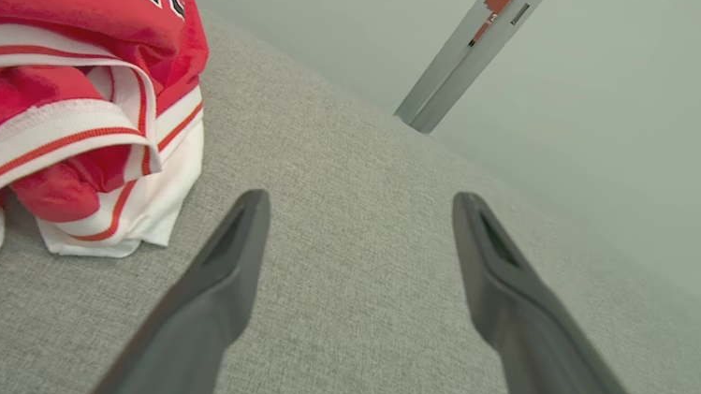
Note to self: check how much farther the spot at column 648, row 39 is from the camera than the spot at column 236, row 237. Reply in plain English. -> by 58.3 centimetres
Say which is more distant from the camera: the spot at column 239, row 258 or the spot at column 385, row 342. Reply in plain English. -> The spot at column 385, row 342 is the more distant one.
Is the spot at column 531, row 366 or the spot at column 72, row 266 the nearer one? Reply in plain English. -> The spot at column 531, row 366 is nearer the lens.
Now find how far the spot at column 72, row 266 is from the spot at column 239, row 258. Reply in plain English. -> 14.0 centimetres or so.
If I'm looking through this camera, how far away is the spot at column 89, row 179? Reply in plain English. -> Approximately 17.6 centimetres.
